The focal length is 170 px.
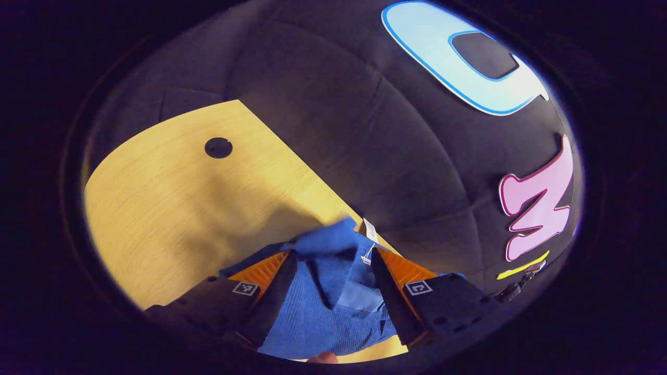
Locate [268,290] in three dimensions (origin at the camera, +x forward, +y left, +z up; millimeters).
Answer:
(78, 39, -67)

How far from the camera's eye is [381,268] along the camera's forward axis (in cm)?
11.7

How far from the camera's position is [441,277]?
7.4cm

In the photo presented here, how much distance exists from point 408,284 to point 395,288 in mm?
12

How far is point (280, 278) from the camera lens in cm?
9.9

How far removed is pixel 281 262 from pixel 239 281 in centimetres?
4.8

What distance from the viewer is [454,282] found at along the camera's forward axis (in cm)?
6.6

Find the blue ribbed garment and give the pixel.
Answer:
(323, 307)

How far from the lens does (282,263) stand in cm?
12.0

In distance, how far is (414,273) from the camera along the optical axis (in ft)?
0.311

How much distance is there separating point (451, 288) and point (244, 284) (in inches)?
4.66

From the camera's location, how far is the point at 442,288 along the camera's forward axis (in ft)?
0.206

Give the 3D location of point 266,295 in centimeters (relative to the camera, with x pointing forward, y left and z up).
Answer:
(7.3, 3.9, -6.8)

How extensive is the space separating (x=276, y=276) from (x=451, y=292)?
11.1cm

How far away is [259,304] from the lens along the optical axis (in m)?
0.061

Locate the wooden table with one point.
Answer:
[156, 208]
